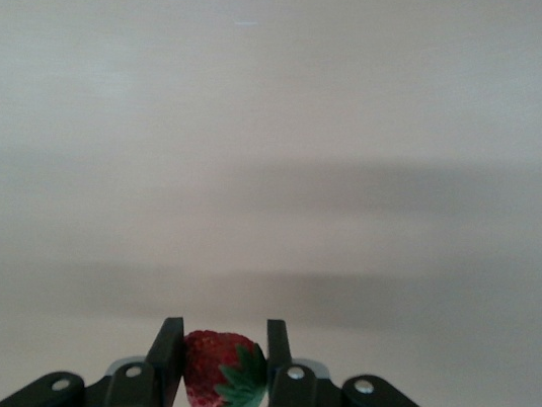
[request] Estimate the camera's range to the strawberry at (x=221, y=372). (in cm) No need to be exact. Leave out the unit.
[reply] 14
[request] How far apart are the spot at pixel (x=515, y=94) and the strawberry at (x=221, y=372) in real space, point to point (cm)? No need to be exact. Leave out the unit.
[reply] 22
[request] Are the camera and the spot at pixel (x=418, y=147) separated by more than 54 centimetres? True or false?
[reply] false
[request] quick q: the spot at pixel (x=254, y=32) farther from cam than the spot at pixel (x=449, y=386)? True or false?
[reply] false
[request] Find the depth of the spot at pixel (x=370, y=50). (in cm) No need to be exact. Leave out the unit.
[reply] 23
[request] Need depth of the spot at pixel (x=355, y=210) from the camera. (in cm) No need to be exact. Leave out the unit.
[reply] 25
[request] Does the spot at pixel (x=515, y=94) lie beyond 40 centimetres of the camera? True or false?
[reply] false
[request] Please determine how far apart the spot at pixel (x=355, y=210) and the spot at pixel (x=370, y=50) are. (in cm) No need to be exact. Leave out the unit.
[reply] 10
